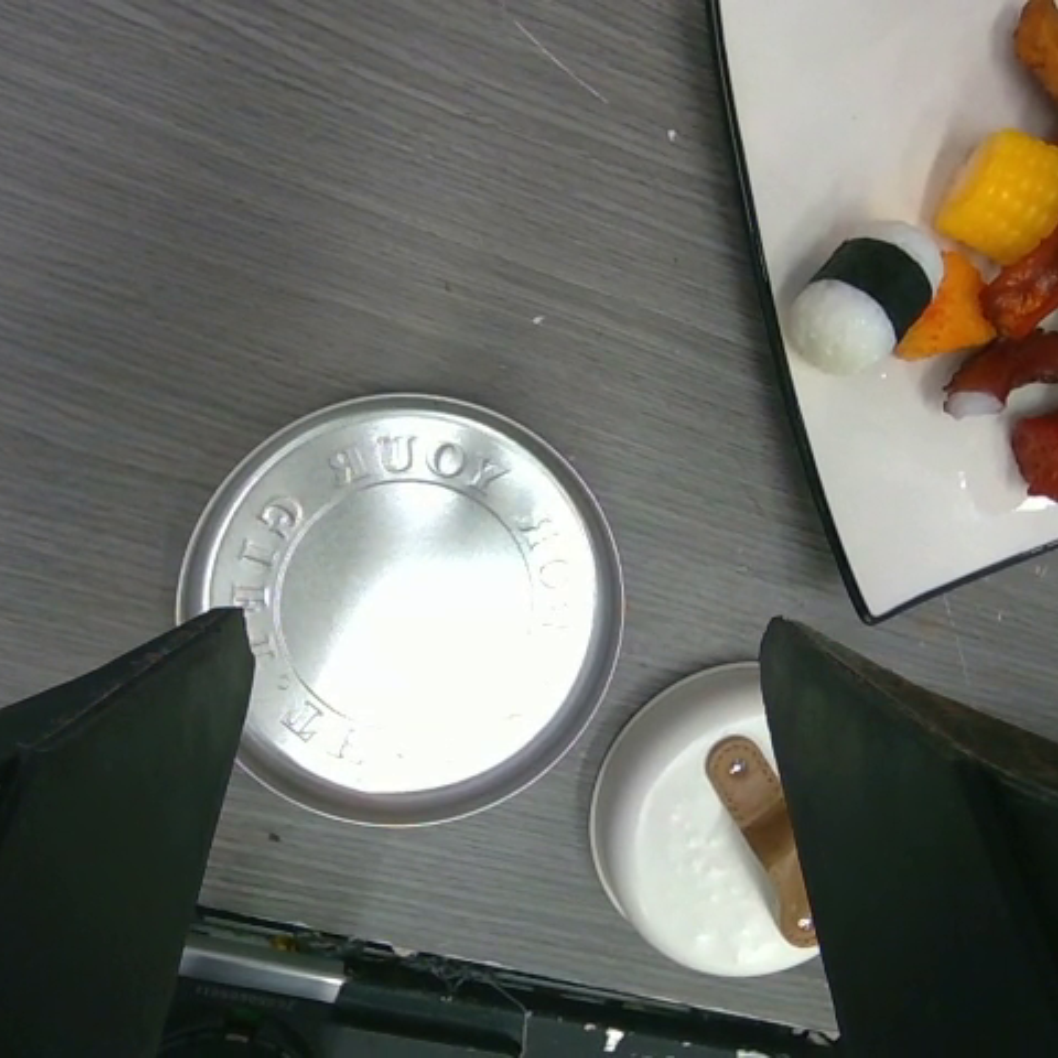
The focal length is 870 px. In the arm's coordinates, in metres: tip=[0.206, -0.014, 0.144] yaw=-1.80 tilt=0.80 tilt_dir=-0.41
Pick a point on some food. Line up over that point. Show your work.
Food: at (1008, 199)
Spot straight below the gripper: (429, 545)
Error right in the image ≈ 0.168 m
Error up in the image ≈ 0.108 m
Image right, in the arm's axes = (cos(yaw), sin(yaw)) = (cos(-1.80), sin(-1.80)) = (-0.227, -0.974)
Image up, in the arm's axes = (-sin(yaw), cos(yaw)) = (0.974, -0.227)
Move = error right · image right + error up · image up = 0.168 · (-0.227, -0.974) + 0.108 · (0.974, -0.227) = (0.067, -0.188) m
Target = tip + move = (0.206, -0.014) + (0.067, -0.188) = (0.273, -0.202) m
Length of the move = √(0.067² + (-0.188)²) = 0.200 m
Already lined up (within 0.02 m)? 0.200 ≥ 0.02, so no
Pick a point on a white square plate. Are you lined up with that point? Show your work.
White square plate: at (860, 100)
Spot straight below the gripper: (429, 545)
Error right in the image ≈ 0.133 m
Error up in the image ≈ 0.143 m
Image right, in the arm's axes = (cos(yaw), sin(yaw)) = (cos(-1.80), sin(-1.80)) = (-0.227, -0.974)
Image up, in the arm's axes = (-sin(yaw), cos(yaw)) = (0.974, -0.227)
Move = error right · image right + error up · image up = 0.133 · (-0.227, -0.974) + 0.143 · (0.974, -0.227) = (0.109, -0.162) m
Target = tip + move = (0.206, -0.014) + (0.109, -0.162) = (0.315, -0.176) m
Length of the move = √(0.109² + (-0.162)²) = 0.195 m
Lined up (within 0.02 m)? 0.195 ≥ 0.02, so no
